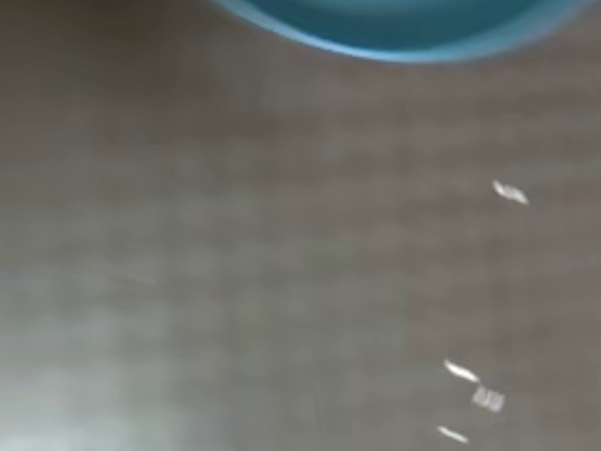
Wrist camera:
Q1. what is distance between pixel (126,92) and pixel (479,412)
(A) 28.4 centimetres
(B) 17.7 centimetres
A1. (B) 17.7 centimetres

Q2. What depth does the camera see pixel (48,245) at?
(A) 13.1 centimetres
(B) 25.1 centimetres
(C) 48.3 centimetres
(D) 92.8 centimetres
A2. (B) 25.1 centimetres

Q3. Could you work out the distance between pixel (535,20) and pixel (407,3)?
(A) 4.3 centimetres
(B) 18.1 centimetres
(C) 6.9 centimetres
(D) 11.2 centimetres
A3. (A) 4.3 centimetres

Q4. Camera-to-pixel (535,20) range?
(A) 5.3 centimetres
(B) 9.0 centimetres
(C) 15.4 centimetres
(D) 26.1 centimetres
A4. (D) 26.1 centimetres

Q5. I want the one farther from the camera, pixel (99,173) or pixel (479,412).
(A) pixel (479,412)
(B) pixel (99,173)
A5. (A) pixel (479,412)

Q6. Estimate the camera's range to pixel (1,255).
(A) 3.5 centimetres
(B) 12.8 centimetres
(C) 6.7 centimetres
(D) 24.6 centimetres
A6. (D) 24.6 centimetres

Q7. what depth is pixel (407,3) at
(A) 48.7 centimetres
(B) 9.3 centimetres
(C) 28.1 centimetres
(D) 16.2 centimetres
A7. (C) 28.1 centimetres

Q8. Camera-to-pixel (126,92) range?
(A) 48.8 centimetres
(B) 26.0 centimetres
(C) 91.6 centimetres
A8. (B) 26.0 centimetres

